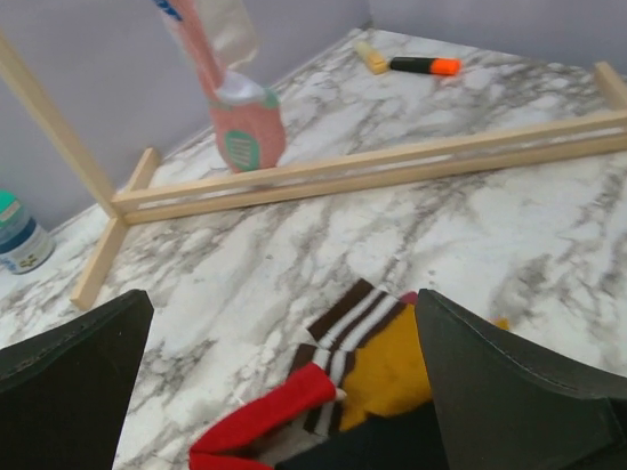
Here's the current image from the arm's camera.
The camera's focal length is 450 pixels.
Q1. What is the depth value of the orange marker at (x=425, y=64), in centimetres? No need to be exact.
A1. I'd say 65 centimetres.

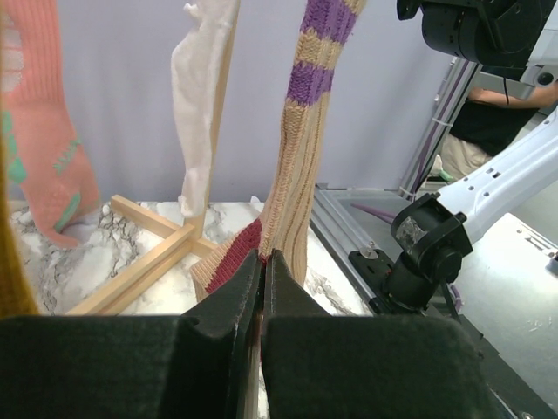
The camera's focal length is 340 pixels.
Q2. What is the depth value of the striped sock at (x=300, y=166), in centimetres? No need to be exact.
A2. I'd say 12 centimetres.

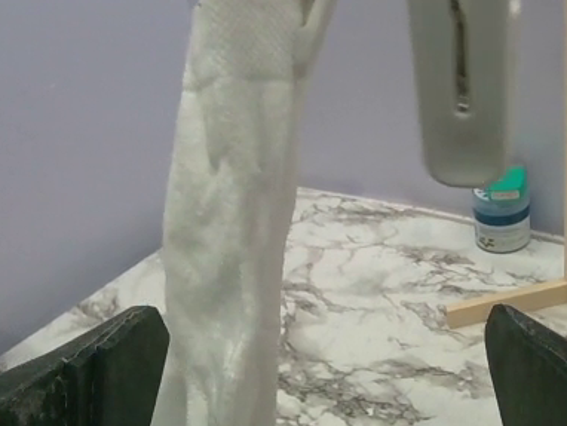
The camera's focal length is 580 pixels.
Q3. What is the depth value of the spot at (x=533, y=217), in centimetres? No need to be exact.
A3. I'd say 67 centimetres.

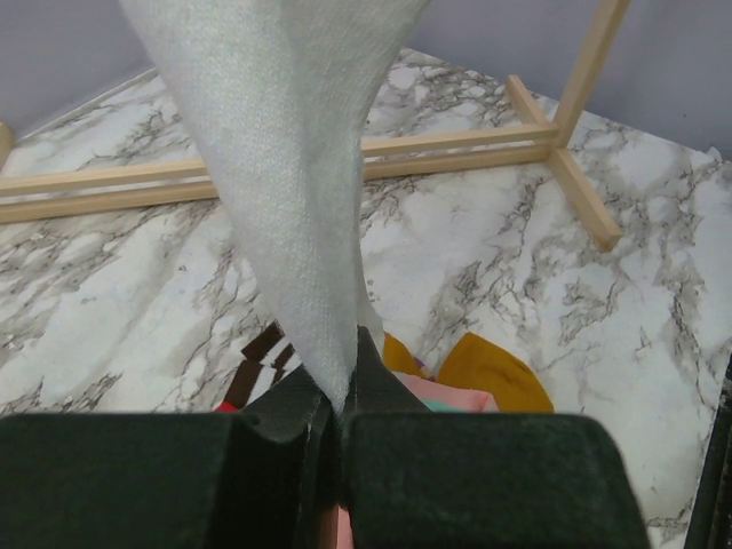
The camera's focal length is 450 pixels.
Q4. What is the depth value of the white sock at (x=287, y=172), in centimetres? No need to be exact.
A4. I'd say 8 centimetres.

